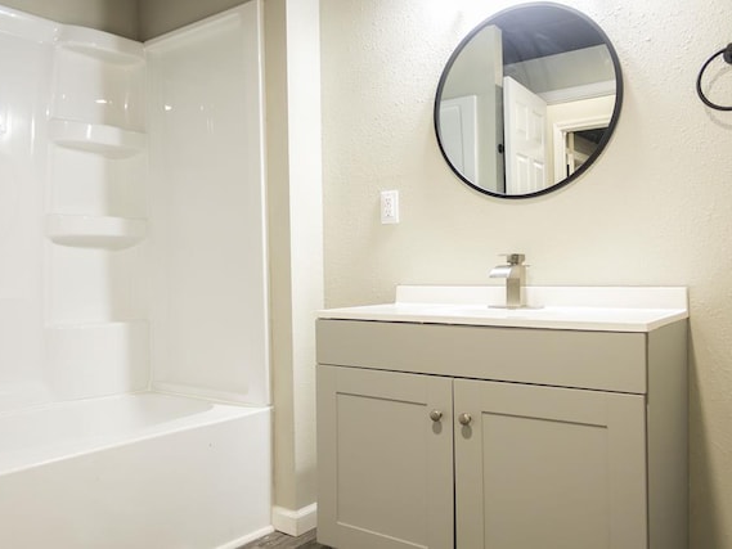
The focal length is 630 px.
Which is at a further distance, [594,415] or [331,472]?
[331,472]

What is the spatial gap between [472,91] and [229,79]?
98 centimetres

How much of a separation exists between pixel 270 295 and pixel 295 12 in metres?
1.06

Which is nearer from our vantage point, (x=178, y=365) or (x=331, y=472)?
(x=331, y=472)

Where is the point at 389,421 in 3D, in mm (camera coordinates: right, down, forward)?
(64, 404, 1750)

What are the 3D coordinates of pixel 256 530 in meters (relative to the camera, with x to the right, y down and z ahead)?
(-0.39, 0.91, 2.26)

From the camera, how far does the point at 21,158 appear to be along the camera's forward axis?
2428mm

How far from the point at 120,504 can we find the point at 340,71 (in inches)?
66.5

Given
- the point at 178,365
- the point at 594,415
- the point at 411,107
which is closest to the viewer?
the point at 594,415

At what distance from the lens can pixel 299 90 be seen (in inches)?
93.8

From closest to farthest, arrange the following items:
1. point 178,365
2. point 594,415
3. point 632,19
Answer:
point 594,415, point 632,19, point 178,365

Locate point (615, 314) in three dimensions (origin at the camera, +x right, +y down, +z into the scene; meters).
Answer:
(0.64, 0.10, 1.63)

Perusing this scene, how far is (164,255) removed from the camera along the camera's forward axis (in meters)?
2.75

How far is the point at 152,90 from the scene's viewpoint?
279 cm

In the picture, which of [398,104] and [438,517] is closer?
[438,517]

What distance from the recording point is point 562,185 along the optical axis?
193cm

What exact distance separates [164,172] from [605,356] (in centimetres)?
204

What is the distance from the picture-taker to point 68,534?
173 centimetres

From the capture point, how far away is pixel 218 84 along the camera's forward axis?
2.53m

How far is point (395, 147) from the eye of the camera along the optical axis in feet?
7.53

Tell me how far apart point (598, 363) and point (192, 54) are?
2060 mm

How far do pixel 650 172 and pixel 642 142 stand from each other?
9 centimetres

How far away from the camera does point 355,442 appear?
1.81 m
